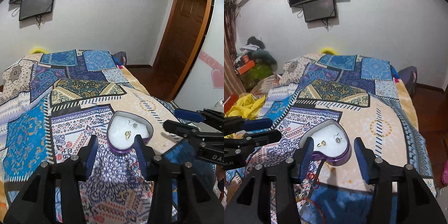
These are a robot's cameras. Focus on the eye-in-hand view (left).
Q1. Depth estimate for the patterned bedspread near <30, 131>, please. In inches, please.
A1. approx. 7.6 inches

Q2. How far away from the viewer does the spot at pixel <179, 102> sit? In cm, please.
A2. approx. 110.7 centimetres

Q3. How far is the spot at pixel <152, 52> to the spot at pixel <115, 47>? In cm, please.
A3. approx. 85.9 centimetres

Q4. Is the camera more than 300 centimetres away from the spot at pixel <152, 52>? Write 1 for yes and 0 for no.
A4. 0

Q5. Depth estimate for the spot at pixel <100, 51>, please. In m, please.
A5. approx. 0.657 metres

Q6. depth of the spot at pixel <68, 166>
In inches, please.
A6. approx. 2.5 inches

